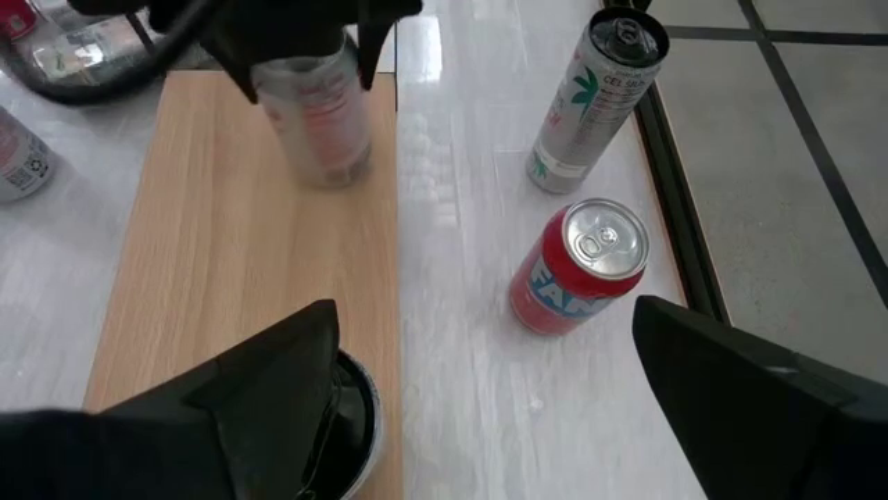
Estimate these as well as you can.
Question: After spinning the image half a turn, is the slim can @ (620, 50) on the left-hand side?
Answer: Yes.

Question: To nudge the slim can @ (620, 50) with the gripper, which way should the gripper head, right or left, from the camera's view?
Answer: Right.

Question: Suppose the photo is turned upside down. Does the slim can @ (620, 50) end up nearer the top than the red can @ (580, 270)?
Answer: No.

